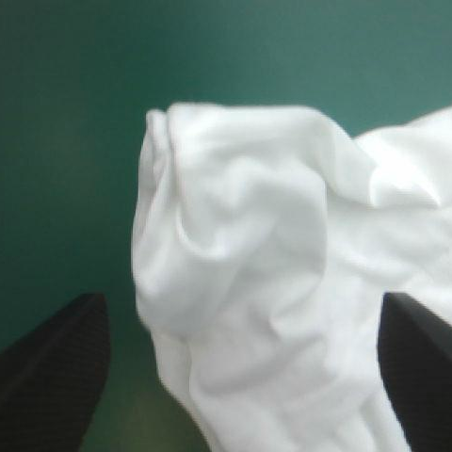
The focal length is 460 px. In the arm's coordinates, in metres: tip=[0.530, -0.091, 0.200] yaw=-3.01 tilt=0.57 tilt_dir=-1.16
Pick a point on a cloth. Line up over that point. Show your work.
Cloth: pixel (278, 225)
Going straight down, the gripper lands at: (286, 307)
Gap right in the picture ~ -0.001 m
Gap up in the picture ~ 0.039 m
Picture right, in the arm's axes = (cos(yaw), sin(yaw)) = (cos(-3.01), sin(-3.01)) = (-0.991, -0.131)
Picture up, in the arm's axes = (-sin(yaw), cos(yaw)) = (0.131, -0.991)
Move = gap right * picture right + gap up * picture up = -0.001 * (-0.991, -0.131) + 0.039 * (0.131, -0.991) = (0.006, -0.039) m
Target = tip + move = (0.530, -0.091) + (0.006, -0.039) = (0.536, -0.130) m
Distance to move = sqrt(0.006**2 + (-0.039)**2) = 0.039 m
Already lined up (within 0.02 m)? 0.039 >= 0.02, so no
